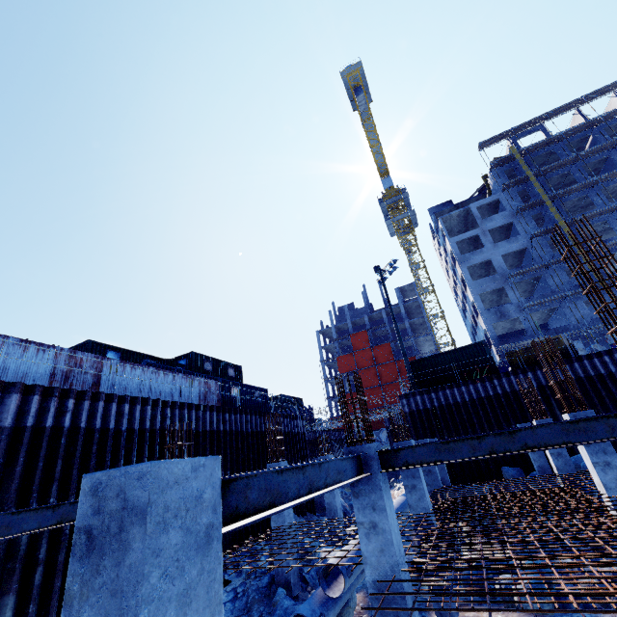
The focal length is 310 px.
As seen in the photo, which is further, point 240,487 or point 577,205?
point 577,205

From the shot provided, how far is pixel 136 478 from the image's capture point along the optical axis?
179 cm

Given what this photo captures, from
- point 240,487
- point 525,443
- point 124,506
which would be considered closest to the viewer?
point 124,506

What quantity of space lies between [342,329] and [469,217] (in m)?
37.8

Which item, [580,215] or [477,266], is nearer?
[580,215]

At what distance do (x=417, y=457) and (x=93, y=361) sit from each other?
14.1 metres

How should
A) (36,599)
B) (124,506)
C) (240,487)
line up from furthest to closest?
(36,599), (240,487), (124,506)

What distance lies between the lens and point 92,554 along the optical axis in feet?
5.71

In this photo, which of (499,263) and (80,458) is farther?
(499,263)

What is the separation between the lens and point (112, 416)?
37.0ft

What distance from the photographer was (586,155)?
121 ft

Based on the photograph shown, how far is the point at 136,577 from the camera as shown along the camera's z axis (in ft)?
5.16

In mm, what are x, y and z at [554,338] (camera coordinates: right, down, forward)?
(16443, 2027, 20594)

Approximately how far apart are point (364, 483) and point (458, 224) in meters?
47.2

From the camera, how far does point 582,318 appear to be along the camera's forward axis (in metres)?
32.3

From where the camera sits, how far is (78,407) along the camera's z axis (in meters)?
10.5

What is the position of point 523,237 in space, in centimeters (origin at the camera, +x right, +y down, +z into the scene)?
(2624, -863, 3756)

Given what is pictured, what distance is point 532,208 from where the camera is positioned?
38.1 metres

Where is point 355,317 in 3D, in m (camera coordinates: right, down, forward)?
(11.28, 2.21, 74.44)

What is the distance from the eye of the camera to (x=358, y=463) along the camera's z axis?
18.8 ft

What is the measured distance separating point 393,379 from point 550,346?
52221 millimetres

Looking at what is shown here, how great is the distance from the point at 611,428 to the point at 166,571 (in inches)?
250

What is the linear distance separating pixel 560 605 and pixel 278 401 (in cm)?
3530
